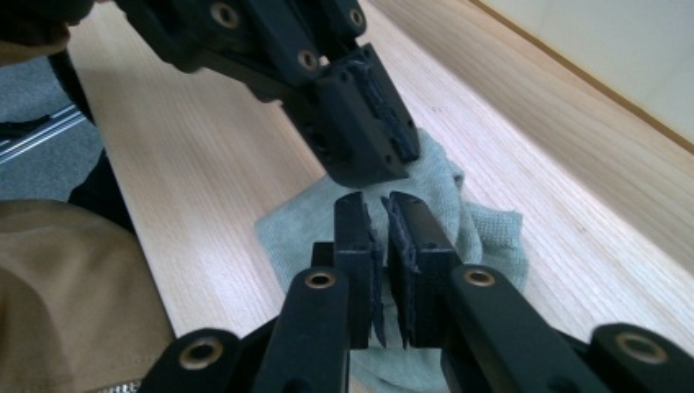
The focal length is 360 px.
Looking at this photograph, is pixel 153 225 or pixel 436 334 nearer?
pixel 436 334

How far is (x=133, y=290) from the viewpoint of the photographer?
17.2 cm

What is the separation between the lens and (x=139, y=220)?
17.4 cm

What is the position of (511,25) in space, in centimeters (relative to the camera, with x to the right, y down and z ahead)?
(8.8, -9.1, 18.7)

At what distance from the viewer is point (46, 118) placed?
3.457 ft

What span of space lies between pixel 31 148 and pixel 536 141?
1.32 metres

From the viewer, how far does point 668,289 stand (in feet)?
0.42

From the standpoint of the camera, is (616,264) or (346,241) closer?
(346,241)

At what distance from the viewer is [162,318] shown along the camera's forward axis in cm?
16.6

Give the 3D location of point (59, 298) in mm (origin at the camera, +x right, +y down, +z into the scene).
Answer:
(-136, 48, 168)

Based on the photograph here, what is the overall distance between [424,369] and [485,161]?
0.09 meters

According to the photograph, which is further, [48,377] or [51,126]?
[51,126]

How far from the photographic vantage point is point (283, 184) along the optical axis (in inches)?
6.67

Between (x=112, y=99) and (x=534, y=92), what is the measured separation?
0.771ft

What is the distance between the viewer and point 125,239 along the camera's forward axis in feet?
0.61

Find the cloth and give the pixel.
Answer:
[459,230]

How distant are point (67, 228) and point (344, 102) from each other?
175 mm

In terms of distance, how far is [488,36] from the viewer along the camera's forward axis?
18.9cm
